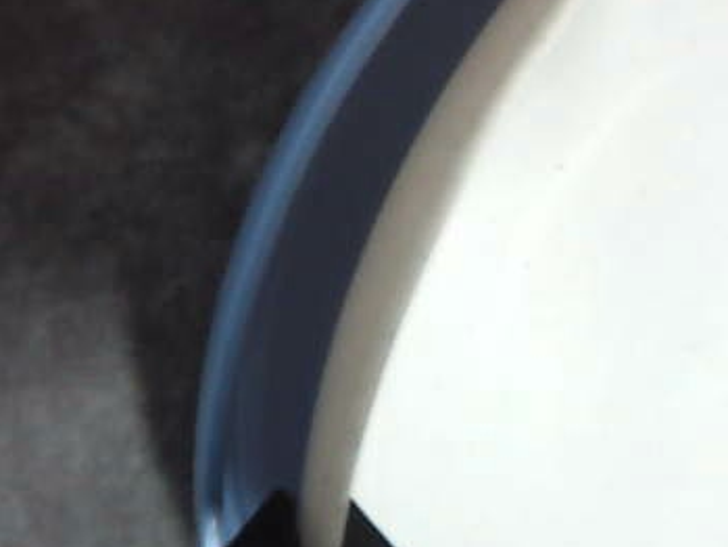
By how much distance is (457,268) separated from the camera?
127mm

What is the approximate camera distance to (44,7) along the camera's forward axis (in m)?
0.123

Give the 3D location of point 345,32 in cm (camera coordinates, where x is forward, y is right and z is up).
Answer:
(14.5, -0.3, 3.7)

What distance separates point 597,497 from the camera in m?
0.172

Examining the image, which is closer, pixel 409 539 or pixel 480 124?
pixel 480 124

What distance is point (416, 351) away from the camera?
0.126 metres

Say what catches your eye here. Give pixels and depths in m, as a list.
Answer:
- white plate (651, 312): 0.162 m

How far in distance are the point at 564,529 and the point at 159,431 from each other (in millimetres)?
73

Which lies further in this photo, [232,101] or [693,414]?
[693,414]

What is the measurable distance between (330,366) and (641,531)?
0.109 m

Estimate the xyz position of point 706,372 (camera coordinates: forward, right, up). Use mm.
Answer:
(179, 63, -18)

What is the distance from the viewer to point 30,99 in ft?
0.412

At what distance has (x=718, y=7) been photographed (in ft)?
0.437

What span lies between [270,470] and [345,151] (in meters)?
0.053

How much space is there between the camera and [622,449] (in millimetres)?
172

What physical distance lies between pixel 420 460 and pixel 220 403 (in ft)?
0.119

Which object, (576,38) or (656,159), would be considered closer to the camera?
(576,38)

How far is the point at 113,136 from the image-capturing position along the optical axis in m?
0.133
